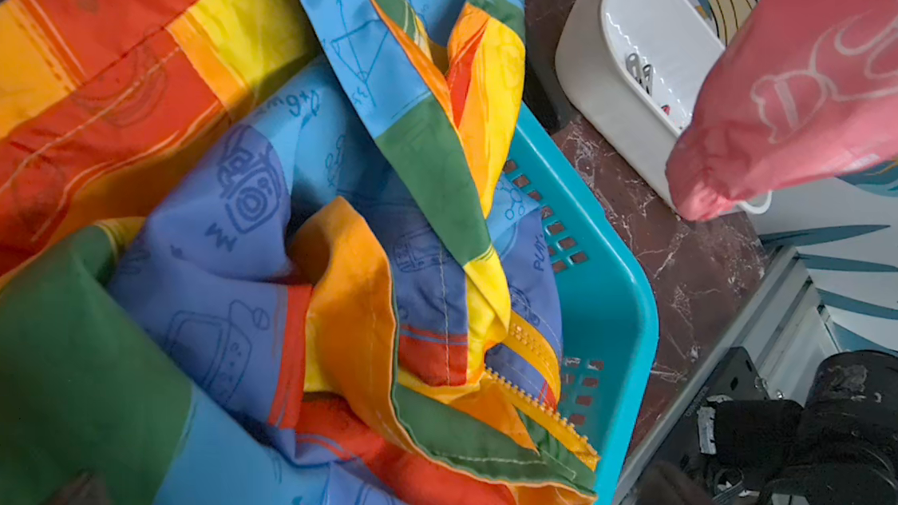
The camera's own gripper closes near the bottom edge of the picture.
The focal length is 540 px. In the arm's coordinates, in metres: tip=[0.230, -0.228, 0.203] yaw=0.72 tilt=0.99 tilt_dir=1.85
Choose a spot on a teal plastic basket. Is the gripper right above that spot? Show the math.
Teal plastic basket: pixel (611, 327)
Spot straight below the gripper: (269, 468)
Offset right in the picture ~ 0.214 m
Offset up in the picture ~ 0.053 m
Picture right, in the arm's axes = (cos(yaw), sin(yaw)) = (cos(0.72), sin(0.72)) = (0.752, 0.659)
Picture up, in the arm's axes = (-sin(yaw), cos(yaw)) = (-0.659, 0.752)
Move = offset right * picture right + offset up * picture up = 0.214 * (0.752, 0.659) + 0.053 * (-0.659, 0.752) = (0.126, 0.181) m
Goal = tip + move = (0.230, -0.228) + (0.126, 0.181) = (0.356, -0.047) m
Distance to move = sqrt(0.126**2 + 0.181**2) = 0.221 m
Lined up (within 0.02 m)? 0.221 >= 0.02, so no
